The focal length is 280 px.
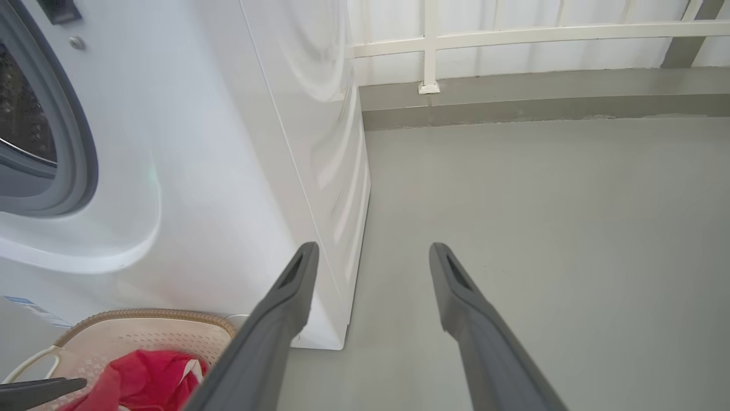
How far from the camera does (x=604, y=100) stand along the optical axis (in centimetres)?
87.1

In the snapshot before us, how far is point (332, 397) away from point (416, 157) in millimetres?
694

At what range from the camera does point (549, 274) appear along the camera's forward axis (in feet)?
1.722

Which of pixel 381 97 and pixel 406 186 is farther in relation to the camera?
pixel 381 97

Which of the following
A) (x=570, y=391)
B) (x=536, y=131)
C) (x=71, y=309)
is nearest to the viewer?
(x=570, y=391)

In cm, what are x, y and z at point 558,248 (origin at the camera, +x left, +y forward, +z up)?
(-40.2, 56.7, -3.8)

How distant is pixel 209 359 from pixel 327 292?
0.845ft

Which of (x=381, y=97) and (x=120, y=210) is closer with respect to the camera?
(x=120, y=210)

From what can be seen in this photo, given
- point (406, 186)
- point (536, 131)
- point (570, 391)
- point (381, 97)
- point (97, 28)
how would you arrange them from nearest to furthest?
1. point (97, 28)
2. point (570, 391)
3. point (406, 186)
4. point (536, 131)
5. point (381, 97)

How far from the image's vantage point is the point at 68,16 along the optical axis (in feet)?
0.518

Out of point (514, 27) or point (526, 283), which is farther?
point (514, 27)

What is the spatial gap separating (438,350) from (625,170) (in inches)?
28.38

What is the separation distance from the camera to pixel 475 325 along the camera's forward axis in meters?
0.072

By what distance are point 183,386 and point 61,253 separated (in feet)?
0.811

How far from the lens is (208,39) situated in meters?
0.150

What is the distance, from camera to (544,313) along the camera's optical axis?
473 mm

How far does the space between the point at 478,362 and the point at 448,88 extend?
1181mm

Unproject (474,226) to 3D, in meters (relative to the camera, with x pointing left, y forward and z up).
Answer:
(-0.255, 0.637, 0.006)

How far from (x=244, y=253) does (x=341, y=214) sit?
190 millimetres

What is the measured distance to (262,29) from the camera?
0.656 ft

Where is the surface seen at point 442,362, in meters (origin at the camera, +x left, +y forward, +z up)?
(-0.125, 0.436, -0.209)

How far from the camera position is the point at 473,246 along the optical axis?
59.6cm

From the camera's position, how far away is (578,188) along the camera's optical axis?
68.6cm
